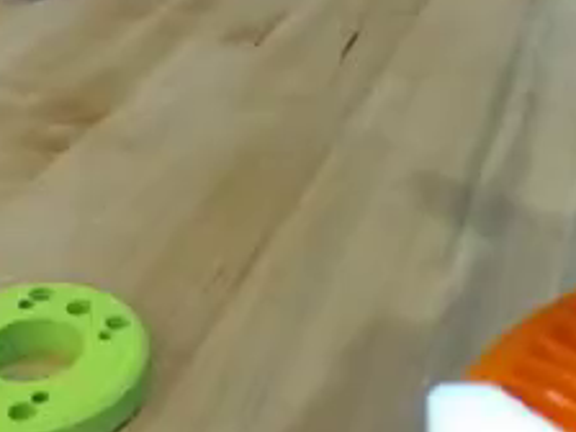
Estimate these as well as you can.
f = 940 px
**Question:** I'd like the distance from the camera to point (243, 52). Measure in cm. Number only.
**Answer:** 65.7

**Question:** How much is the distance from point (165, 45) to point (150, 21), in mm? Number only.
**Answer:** 41

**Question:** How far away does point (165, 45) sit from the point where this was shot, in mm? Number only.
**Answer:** 664

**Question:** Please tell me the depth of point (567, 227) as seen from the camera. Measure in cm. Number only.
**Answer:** 49.3

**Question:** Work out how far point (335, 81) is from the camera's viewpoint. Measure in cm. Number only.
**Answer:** 62.9

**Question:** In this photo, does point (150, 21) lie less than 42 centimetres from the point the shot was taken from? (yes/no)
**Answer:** no

